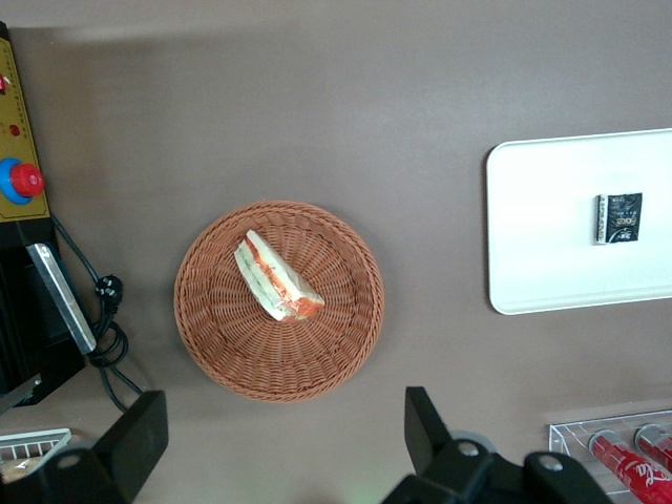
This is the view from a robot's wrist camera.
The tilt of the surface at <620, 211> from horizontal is 6 deg.
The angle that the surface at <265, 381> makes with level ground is 52 deg.
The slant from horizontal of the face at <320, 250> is 2 deg.
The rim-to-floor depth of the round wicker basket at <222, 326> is 4.6 centimeters.
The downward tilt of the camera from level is 81 deg.
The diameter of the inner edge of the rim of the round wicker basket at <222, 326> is 27.5 centimeters.
